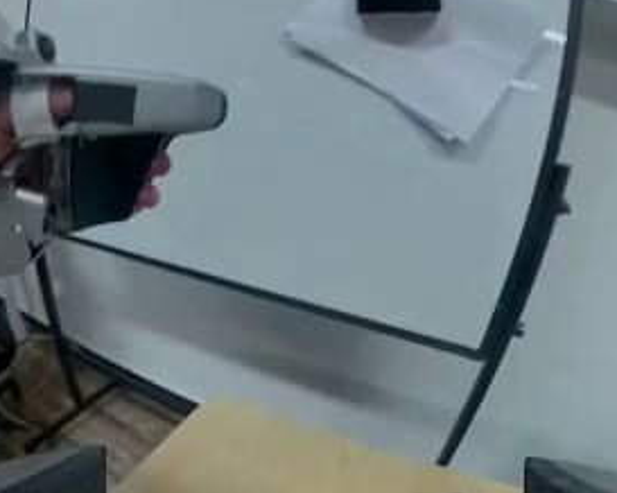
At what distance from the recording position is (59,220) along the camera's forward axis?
0.196m

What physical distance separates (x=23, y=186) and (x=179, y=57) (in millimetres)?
533

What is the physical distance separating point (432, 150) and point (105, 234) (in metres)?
0.724

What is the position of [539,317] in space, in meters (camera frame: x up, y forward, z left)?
(-0.164, 0.753, -0.586)

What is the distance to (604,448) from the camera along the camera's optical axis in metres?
0.732

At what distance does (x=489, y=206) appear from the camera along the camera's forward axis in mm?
463

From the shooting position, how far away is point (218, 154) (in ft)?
1.961

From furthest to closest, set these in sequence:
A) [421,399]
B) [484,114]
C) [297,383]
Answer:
[297,383]
[421,399]
[484,114]

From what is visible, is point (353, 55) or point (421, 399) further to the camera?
point (421, 399)

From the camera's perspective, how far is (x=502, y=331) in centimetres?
49.0

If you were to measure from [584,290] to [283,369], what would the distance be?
3.036 ft

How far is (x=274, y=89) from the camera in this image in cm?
53.5

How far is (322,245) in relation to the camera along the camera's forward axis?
1.864ft

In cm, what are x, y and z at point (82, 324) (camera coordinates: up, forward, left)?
(-35.2, 147.5, 111.8)

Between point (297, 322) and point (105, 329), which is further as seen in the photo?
point (105, 329)

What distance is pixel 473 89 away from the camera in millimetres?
433

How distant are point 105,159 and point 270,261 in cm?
43.1

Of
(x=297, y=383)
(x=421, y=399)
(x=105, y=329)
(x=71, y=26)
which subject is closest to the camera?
(x=71, y=26)

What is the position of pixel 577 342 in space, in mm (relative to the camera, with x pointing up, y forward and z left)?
(-226, 724, -701)

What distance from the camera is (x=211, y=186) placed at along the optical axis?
618 mm

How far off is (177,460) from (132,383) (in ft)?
4.066

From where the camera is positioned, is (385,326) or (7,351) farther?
(7,351)

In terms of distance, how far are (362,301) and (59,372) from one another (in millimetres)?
1764
